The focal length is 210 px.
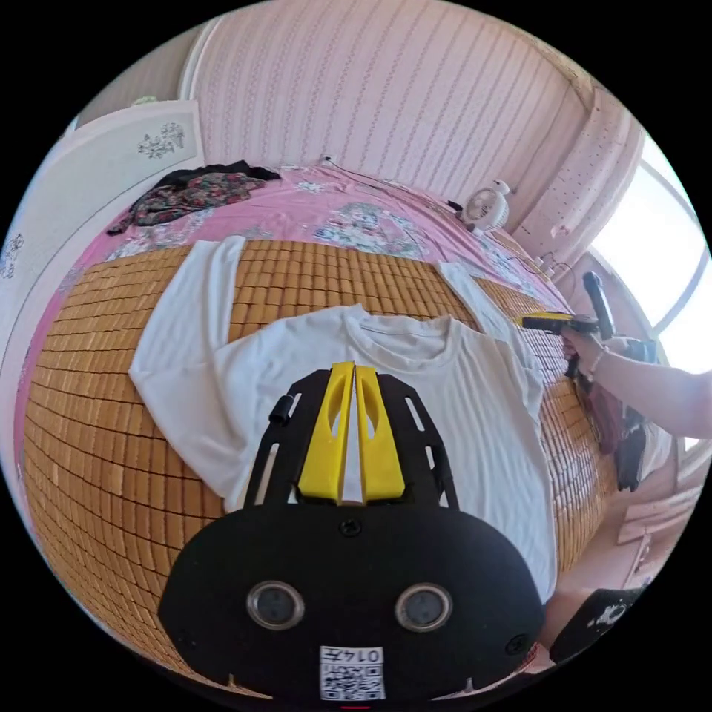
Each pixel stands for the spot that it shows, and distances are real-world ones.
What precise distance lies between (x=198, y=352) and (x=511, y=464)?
0.457 meters

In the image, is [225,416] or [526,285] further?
[526,285]

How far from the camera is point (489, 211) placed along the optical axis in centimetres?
65.2

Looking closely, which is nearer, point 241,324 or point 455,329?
point 241,324

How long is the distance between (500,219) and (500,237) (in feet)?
1.320

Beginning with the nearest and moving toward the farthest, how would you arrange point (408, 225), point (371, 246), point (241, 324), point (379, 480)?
point (379, 480) < point (241, 324) < point (371, 246) < point (408, 225)

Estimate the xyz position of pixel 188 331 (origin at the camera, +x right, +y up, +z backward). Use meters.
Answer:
(-0.227, 0.041, -0.222)

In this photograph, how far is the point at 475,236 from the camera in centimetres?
74.0

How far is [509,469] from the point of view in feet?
0.773

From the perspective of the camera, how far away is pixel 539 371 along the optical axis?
14.70 inches

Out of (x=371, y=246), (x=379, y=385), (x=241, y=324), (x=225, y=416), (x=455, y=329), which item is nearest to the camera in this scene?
(x=379, y=385)

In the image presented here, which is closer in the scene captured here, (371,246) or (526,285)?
(371,246)

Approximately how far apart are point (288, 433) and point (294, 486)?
22mm

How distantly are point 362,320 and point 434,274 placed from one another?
27.1 cm

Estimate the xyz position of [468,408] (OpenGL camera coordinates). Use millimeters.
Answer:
(160, -66, -272)

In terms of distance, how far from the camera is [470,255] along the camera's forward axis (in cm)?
59.1

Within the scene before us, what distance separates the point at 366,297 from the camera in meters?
0.340

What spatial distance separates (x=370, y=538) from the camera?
42 millimetres

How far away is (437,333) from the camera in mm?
328

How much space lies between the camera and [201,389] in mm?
187

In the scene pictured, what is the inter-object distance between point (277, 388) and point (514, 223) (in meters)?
2.214

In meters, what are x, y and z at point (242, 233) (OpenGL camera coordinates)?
(-0.259, 0.290, -0.372)

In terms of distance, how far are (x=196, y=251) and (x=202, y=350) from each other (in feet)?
0.843
